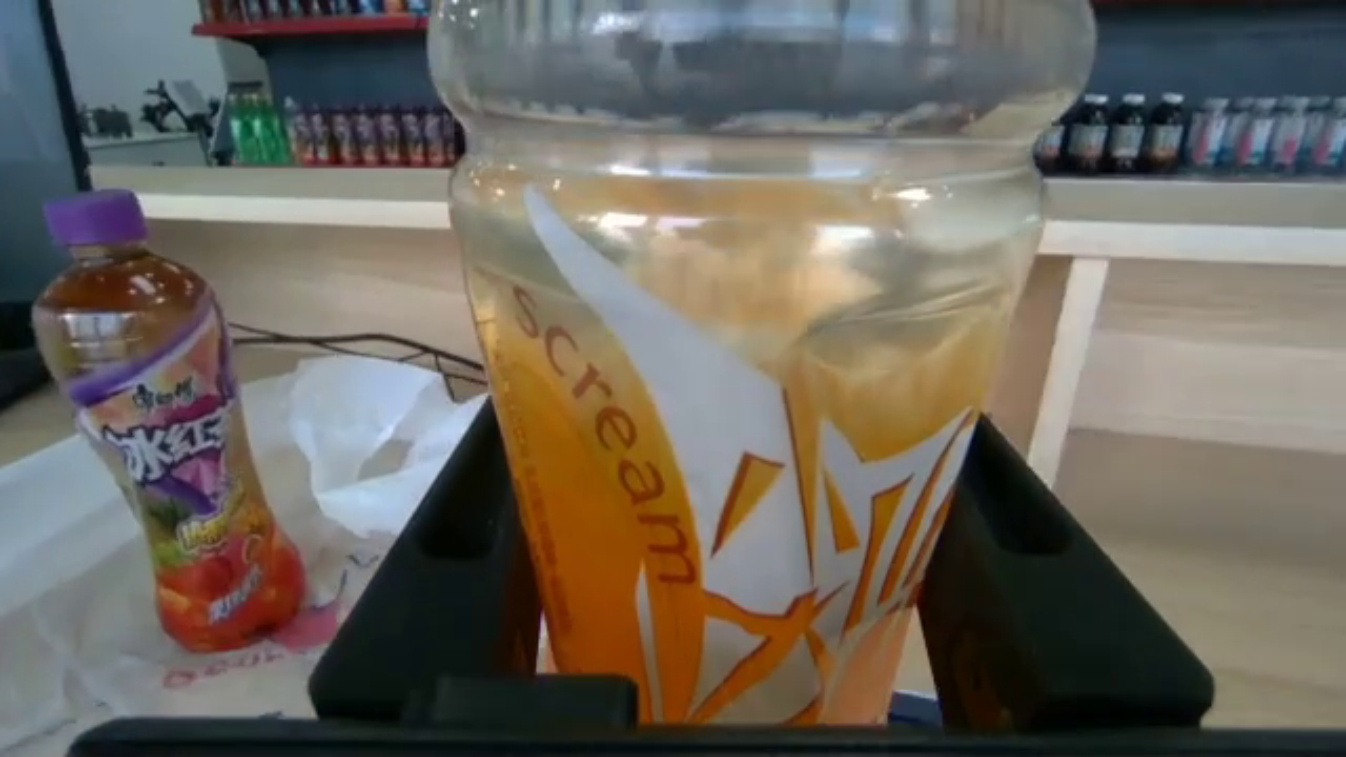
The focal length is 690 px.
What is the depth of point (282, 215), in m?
0.496
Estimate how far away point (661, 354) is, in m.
0.063
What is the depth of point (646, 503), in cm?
7.1
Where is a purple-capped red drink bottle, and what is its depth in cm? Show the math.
Position in the image: (181, 505)
Edge pixels: (72, 198), (265, 634)
Size in pixels = sqrt((265 - 72)^2 + (634 - 198)^2) = 477 px
True size ≈ 21.5 cm
Distance from the camera = focal length * true size / size in pixels = 690 * 21.5 / 477 = 31.1 cm
